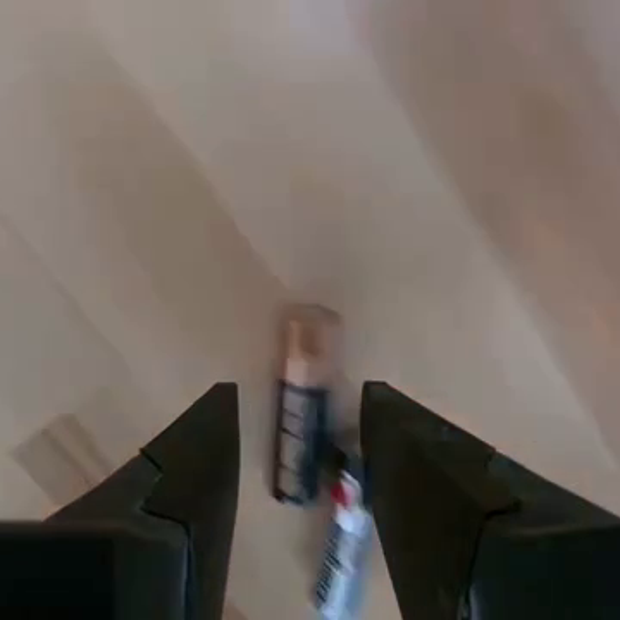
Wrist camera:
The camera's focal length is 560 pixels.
length of the black-and-copper battery seen at (x=312, y=324) = 5.0 cm
the black-and-copper battery seen at (x=312, y=324) depth (from camera) = 13.3 cm
the black-and-copper battery seen at (x=312, y=324) real width = 1.3 cm
